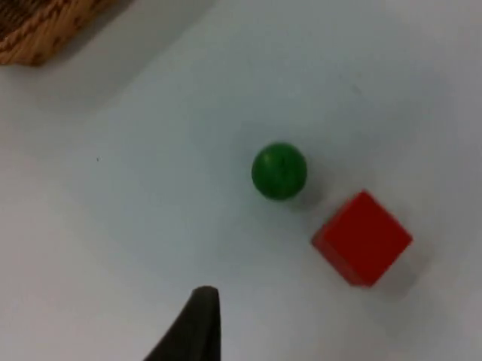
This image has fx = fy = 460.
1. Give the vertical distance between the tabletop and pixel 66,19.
Pixel 66,19 is 41 mm above the tabletop.
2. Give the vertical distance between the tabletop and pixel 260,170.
Measured up from the tabletop, pixel 260,170 is at 32 mm.
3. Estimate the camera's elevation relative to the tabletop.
The camera is 370 mm above the tabletop.
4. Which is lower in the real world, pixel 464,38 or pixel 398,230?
Of pixel 464,38 and pixel 398,230, pixel 464,38 is lower.
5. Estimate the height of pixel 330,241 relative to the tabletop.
Measured up from the tabletop, pixel 330,241 is at 53 mm.
